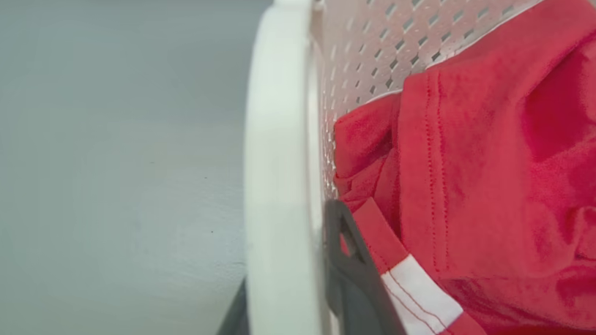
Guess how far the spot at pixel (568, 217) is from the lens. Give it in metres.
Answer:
0.142
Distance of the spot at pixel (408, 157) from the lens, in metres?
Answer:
0.147
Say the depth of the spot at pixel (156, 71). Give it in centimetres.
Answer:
25.0
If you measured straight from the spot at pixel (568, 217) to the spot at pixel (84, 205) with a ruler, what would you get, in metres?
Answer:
0.264
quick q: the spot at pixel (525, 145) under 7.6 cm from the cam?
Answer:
No.
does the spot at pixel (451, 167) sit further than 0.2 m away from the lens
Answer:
No.
